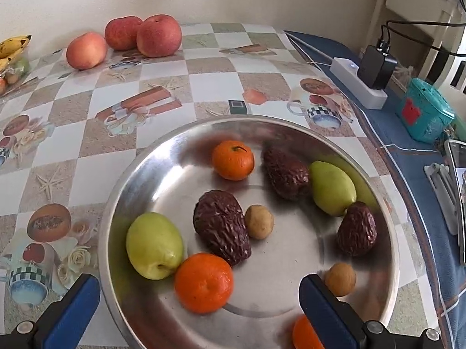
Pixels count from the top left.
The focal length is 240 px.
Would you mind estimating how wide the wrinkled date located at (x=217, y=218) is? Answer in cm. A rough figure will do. 3 cm
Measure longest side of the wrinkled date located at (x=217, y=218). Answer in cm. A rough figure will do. 5 cm
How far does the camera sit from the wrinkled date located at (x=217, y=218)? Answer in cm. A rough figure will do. 17 cm
